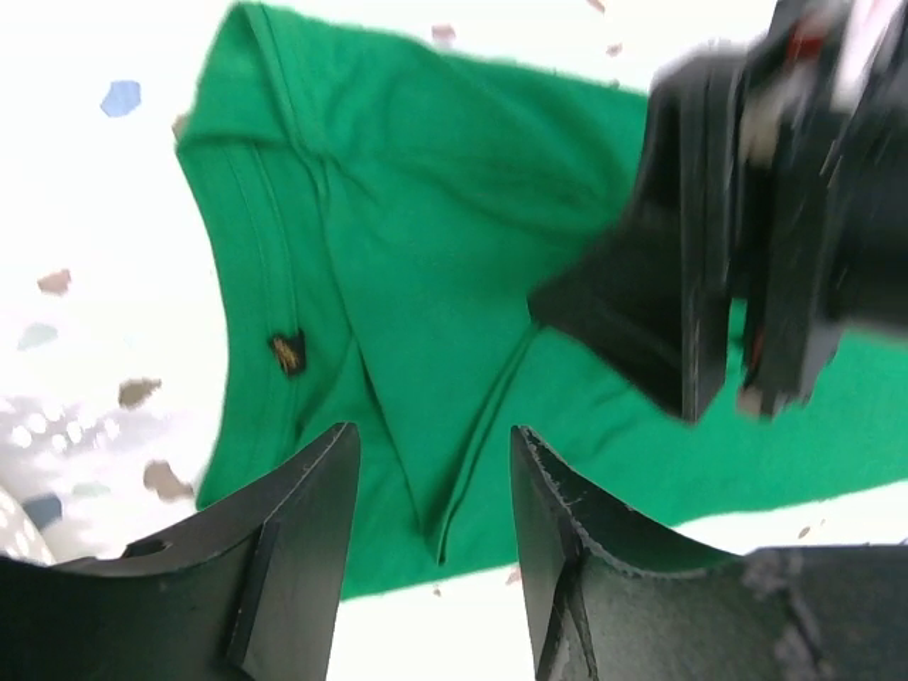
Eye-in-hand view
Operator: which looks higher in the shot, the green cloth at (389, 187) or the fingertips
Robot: The green cloth at (389, 187).
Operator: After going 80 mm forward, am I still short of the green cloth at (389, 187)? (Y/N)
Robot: Y.
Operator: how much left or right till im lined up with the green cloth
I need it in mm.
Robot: 19 mm left.
